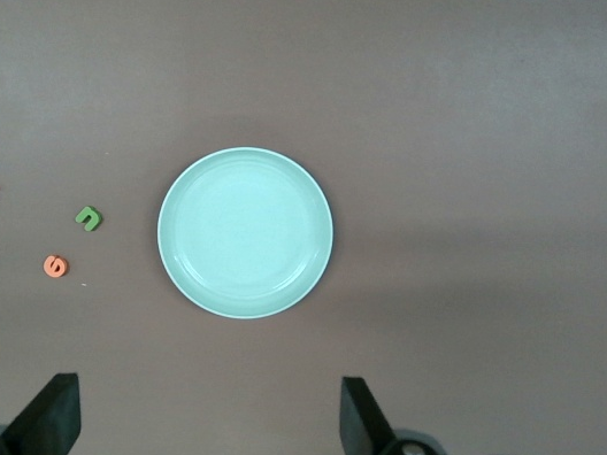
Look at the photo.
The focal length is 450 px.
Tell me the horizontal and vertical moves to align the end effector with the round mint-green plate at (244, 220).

right 1.6 cm / up 2.3 cm

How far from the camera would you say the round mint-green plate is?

52.1 cm

